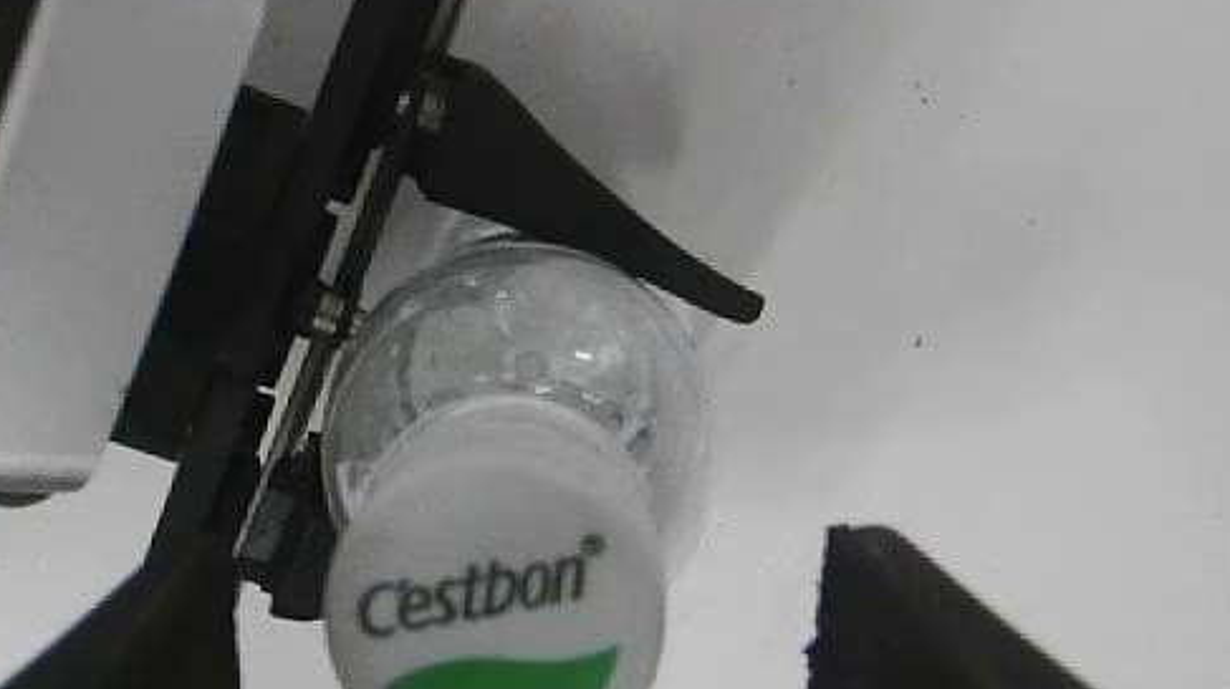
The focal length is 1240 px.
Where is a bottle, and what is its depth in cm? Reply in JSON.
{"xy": [516, 405], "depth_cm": 12.6}
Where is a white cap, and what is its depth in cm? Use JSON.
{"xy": [498, 569], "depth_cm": 10.9}
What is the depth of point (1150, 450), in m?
0.280
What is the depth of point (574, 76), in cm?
27.4
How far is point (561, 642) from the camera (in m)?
0.109
